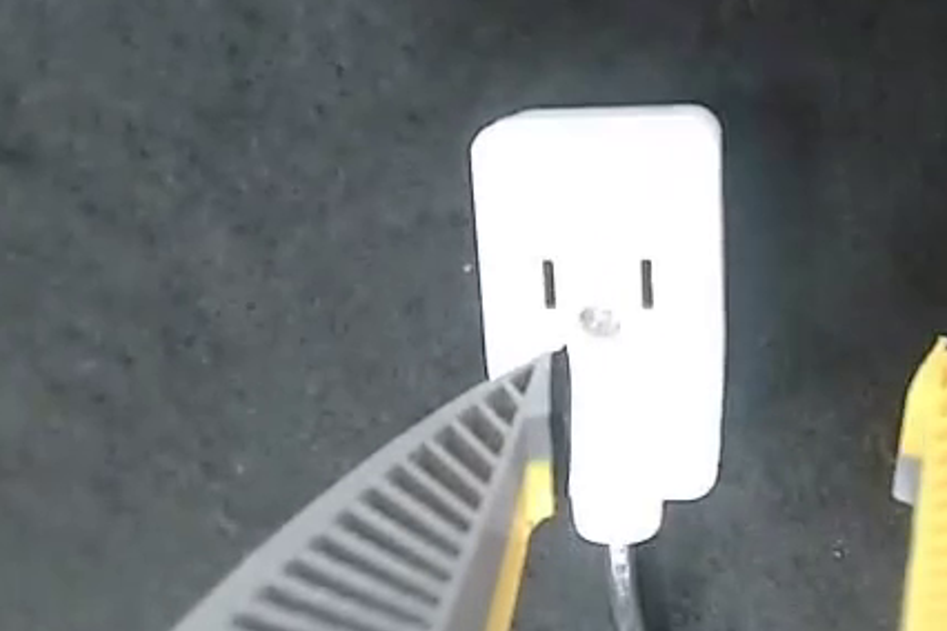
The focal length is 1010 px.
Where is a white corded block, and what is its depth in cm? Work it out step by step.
Pixel: (596, 196)
Edge pixels: (486, 327), (723, 323)
Span in the image = √((723 - 486)² + (327 - 323)²) = 237 px
Real span ≈ 2.9 cm
Distance from the camera = focal length × real span / span in the image = 1010 × 2.9 / 237 = 12.4 cm
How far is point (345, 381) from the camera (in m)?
0.153
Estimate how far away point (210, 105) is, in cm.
14.6
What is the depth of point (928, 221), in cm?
13.6
